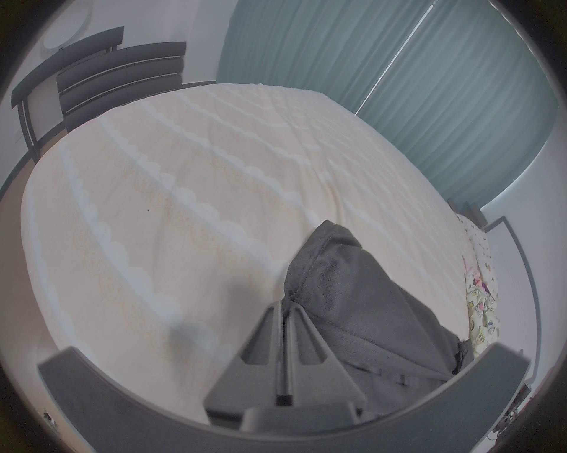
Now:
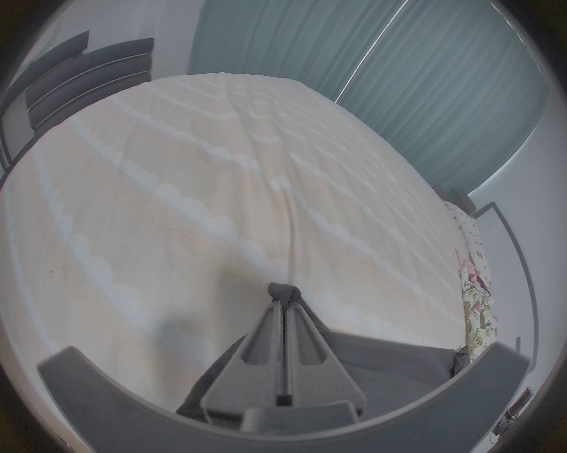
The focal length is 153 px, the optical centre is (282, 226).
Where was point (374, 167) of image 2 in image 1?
[388, 175]
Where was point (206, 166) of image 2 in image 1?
[276, 160]
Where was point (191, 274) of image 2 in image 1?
[278, 220]
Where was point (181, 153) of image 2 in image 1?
[255, 148]
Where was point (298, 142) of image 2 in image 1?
[331, 150]
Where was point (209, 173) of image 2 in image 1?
[278, 165]
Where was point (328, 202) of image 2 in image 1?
[355, 194]
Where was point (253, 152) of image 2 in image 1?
[304, 155]
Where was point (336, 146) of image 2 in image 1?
[358, 155]
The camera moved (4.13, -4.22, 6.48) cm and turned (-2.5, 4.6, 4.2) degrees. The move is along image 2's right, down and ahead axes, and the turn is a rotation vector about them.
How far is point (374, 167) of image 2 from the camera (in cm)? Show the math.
Same point in image 1: (388, 175)
Lens distortion: too large to triangulate
Depth by eye ≈ 33.6 cm
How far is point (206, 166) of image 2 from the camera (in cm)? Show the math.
Same point in image 1: (276, 160)
Lens distortion: too large to triangulate
Depth by eye ≈ 13.5 cm
